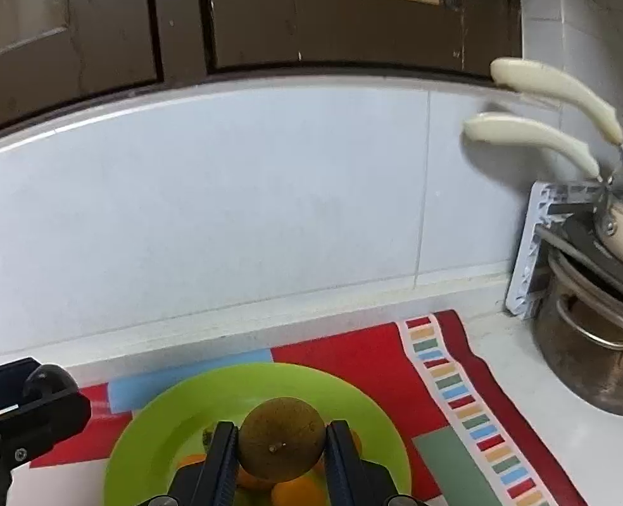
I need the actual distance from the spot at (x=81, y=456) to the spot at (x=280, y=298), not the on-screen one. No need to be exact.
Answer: Approximately 228 millimetres
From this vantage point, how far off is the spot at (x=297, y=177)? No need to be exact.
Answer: Approximately 311 millimetres
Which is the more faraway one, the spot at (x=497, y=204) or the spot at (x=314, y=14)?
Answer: The spot at (x=497, y=204)
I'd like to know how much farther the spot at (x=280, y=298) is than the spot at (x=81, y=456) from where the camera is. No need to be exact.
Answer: Approximately 103 millimetres
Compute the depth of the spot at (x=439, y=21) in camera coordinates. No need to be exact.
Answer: Approximately 347 millimetres
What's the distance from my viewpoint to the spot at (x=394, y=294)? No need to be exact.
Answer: Approximately 383 millimetres
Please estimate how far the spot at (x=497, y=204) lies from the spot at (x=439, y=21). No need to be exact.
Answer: Approximately 206 millimetres
